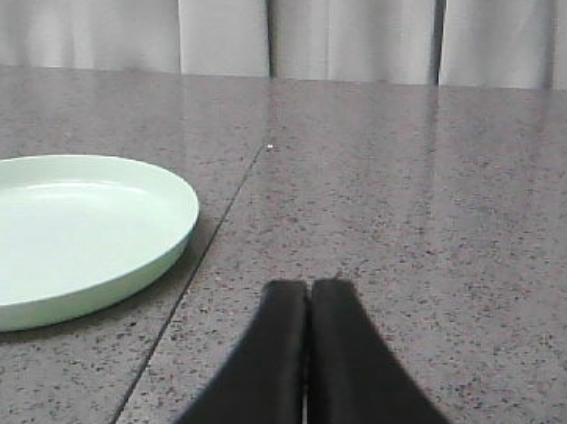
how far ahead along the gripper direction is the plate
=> Roughly 0.276 meters
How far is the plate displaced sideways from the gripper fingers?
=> 0.158 meters left
